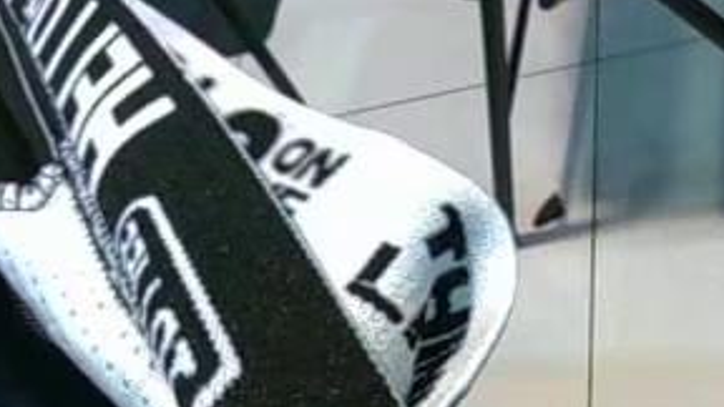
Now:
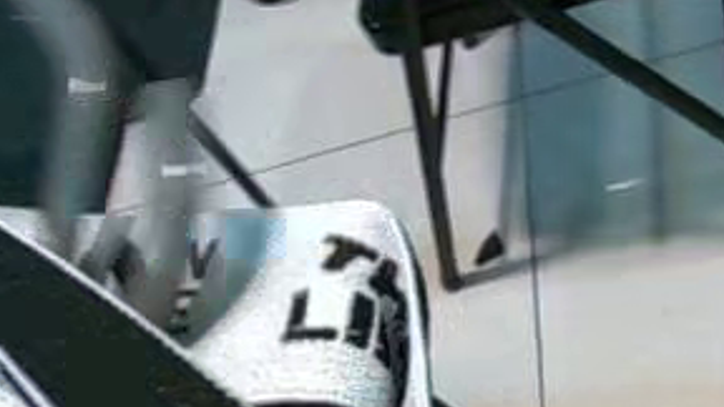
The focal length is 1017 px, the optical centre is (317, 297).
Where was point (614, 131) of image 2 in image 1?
[687, 102]
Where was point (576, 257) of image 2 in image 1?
[639, 225]
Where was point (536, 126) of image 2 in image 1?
[608, 91]
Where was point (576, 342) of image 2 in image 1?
[632, 310]
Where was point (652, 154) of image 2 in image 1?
out of view
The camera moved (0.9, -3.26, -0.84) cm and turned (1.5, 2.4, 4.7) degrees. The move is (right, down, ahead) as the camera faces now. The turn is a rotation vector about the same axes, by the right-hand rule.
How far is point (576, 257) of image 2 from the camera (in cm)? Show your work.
Match in image 1: (639, 225)
Lens distortion: small
Without the rotation = (639, 225) rotated by (-1.5, -2.4, -4.7) degrees = (586, 228)
Parallax in y = 228 - 257 = -29 px
Pixels from centre = 228 - 297 = -69 px
Depth = (focal length × move down - pixels from centre × move ahead) / parallax = (1017 × (-3.26) - (-69) × (-0.84)) / (-29) = (-3315.42 - 57.96) / (-29) = -3373.38 / (-29) = 116.3 cm
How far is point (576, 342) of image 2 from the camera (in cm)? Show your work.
Match in image 1: (632, 310)
Lens distortion: small
Without the rotation = (632, 310) rotated by (-1.5, -2.4, -4.7) degrees = (587, 312)
Parallax in y = 312 - 342 = -30 px
Pixels from centre = 312 - 297 = 15 px
Depth = (focal length × move down - pixels from centre × move ahead) / parallax = (1017 × (-3.26) - 15 × (-0.84)) / (-30) = (-3315.42 - (-12.6)) / (-30) = -3302.82 / (-30) = 110.1 cm
